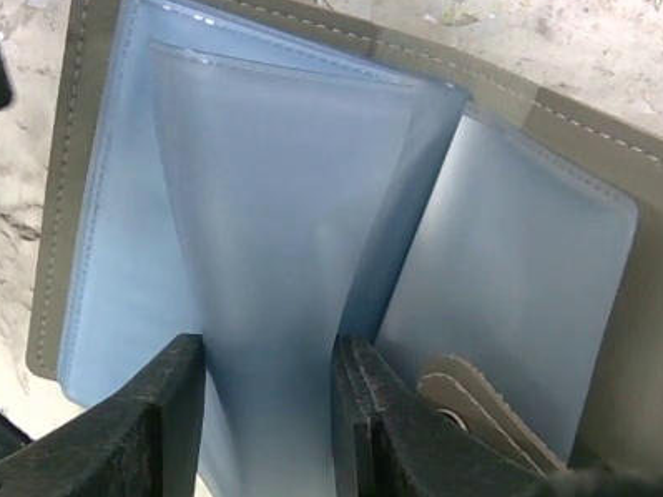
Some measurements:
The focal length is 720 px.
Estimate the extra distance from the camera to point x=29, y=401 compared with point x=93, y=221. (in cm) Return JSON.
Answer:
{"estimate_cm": 7}
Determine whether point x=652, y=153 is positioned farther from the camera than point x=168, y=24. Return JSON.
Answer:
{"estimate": false}
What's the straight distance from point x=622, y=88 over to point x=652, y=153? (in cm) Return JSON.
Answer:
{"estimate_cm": 3}
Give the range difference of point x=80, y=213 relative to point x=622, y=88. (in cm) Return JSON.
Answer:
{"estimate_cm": 2}
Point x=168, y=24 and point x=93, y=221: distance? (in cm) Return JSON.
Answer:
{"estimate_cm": 4}
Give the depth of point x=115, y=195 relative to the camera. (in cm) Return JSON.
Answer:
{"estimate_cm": 15}
